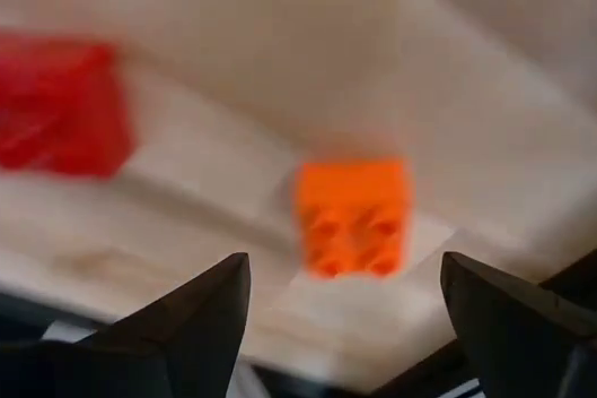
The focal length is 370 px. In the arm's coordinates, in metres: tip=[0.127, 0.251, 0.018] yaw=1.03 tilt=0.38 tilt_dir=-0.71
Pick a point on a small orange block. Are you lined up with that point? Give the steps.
Small orange block: pixel (352, 215)
Spot straight below the gripper: (350, 244)
Gap right in the image: about 0.001 m
Gap up in the image: about 0.011 m
Image right, in the arm's axes = (cos(yaw), sin(yaw)) = (cos(1.03), sin(1.03)) = (0.515, 0.857)
Image up, in the arm's axes = (-sin(yaw), cos(yaw)) = (-0.857, 0.515)
Move = gap right * image right + gap up * image up = 0.001 * (0.515, 0.857) + 0.011 * (-0.857, 0.515) = (-0.009, 0.007) m
Target = tip + move = (0.127, 0.251) + (-0.009, 0.007) = (0.118, 0.258) m
Distance to move = sqrt((-0.009)^2 + 0.007^2) = 0.011 m
Lined up (within 0.02 m)? 0.011 < 0.02, so yes
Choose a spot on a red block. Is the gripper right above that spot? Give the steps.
Red block: pixel (43, 104)
Spot straight below the gripper: (350, 244)
Gap right in the image: about -0.077 m
Gap up in the image: about 0.046 m
Image right, in the arm's axes = (cos(yaw), sin(yaw)) = (cos(1.03), sin(1.03)) = (0.515, 0.857)
Image up, in the arm's axes = (-sin(yaw), cos(yaw)) = (-0.857, 0.515)
Move = gap right * image right + gap up * image up = -0.077 * (0.515, 0.857) + 0.046 * (-0.857, 0.515) = (-0.079, -0.042) m
Target = tip + move = (0.127, 0.251) + (-0.079, -0.042) = (0.048, 0.209) m
Distance to move = sqrt((-0.079)^2 + (-0.042)^2) = 0.089 m
Lined up (within 0.02 m)? 0.089 >= 0.02, so no
